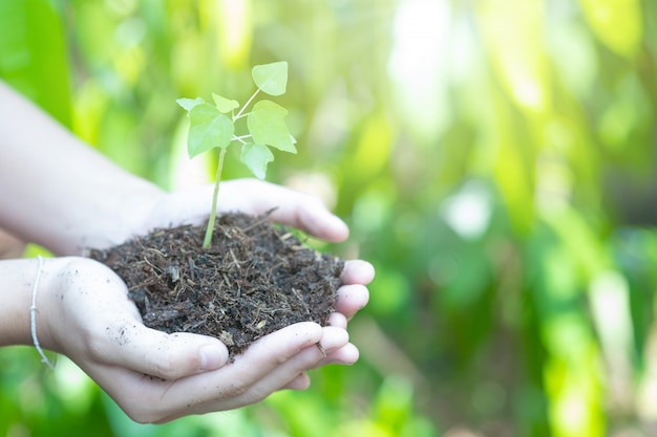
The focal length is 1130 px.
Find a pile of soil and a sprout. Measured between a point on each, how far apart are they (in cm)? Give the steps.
Pile of soil: at (226, 280), depth ≈ 59.5 cm
Sprout: at (225, 135), depth ≈ 57.5 cm
Gap in the image plane ≈ 7.5 cm
Depth gap = 59.5 - 57.5 = 2.0 cm
Distance = √(gap in the image plane² + depth gap²) = √(7.5² + 2.0²) = 7.8 cm
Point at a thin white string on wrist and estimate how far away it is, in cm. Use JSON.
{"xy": [35, 317], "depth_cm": 60.2}
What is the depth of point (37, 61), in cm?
72.6
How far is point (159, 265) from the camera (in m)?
0.60
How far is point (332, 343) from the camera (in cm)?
54.9
